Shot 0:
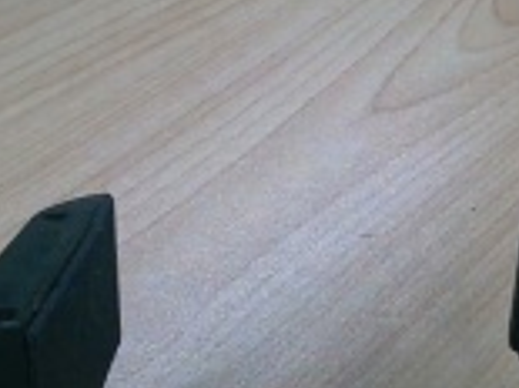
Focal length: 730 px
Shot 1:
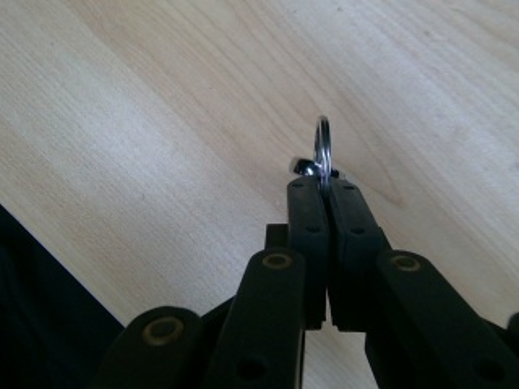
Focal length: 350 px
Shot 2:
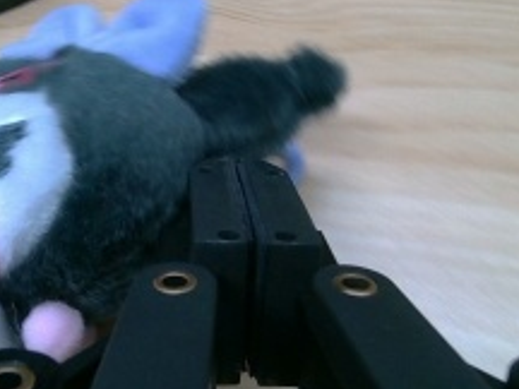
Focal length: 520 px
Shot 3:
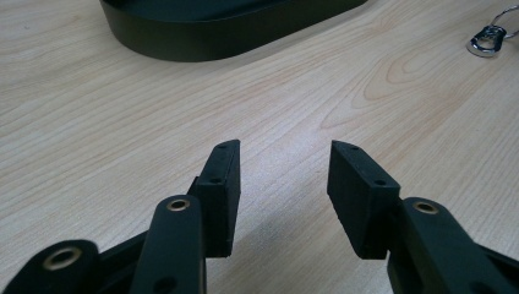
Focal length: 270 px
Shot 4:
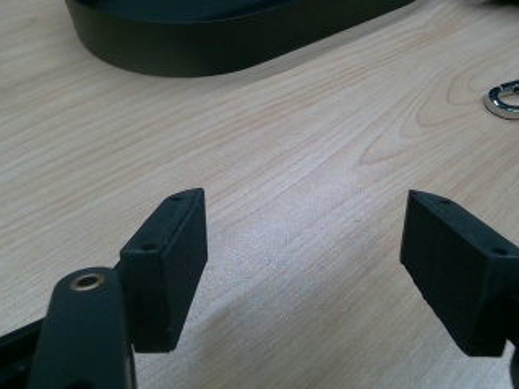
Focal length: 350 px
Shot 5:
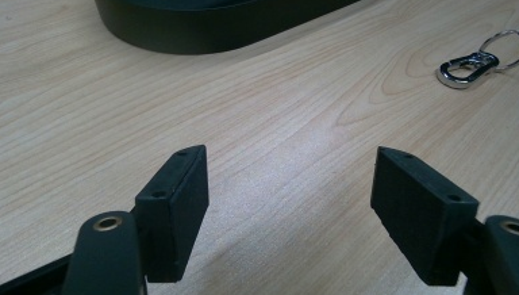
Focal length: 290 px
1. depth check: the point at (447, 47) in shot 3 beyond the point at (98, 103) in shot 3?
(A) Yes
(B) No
(A)
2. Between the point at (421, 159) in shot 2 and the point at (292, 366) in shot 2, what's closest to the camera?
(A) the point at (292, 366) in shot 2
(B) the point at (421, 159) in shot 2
(A)
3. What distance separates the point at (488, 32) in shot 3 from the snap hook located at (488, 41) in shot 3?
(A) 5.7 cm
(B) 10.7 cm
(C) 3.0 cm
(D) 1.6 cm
(D)
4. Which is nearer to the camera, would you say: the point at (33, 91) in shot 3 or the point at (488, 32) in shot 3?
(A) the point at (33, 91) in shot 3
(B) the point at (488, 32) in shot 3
(A)
